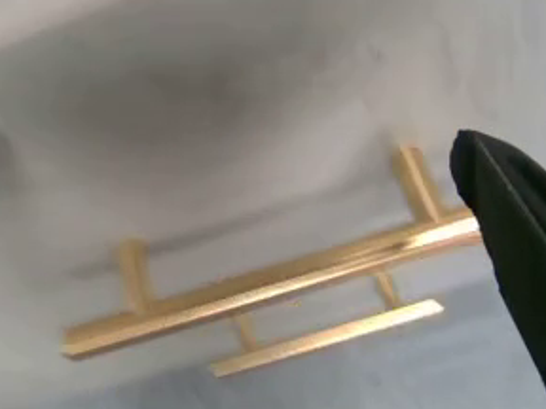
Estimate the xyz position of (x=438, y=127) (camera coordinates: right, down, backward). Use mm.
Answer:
(52, -25, -209)

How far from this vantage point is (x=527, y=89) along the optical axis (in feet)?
0.68

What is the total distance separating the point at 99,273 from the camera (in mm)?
223

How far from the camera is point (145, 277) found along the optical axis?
0.722ft

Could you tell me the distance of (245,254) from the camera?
0.24m

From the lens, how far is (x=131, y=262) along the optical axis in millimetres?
212

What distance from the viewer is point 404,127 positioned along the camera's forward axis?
202 mm

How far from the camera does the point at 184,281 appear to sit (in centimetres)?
24.8

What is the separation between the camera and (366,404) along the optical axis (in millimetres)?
609

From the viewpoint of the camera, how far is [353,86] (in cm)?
17.4

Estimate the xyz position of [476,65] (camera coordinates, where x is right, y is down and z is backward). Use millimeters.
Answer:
(58, -40, -186)
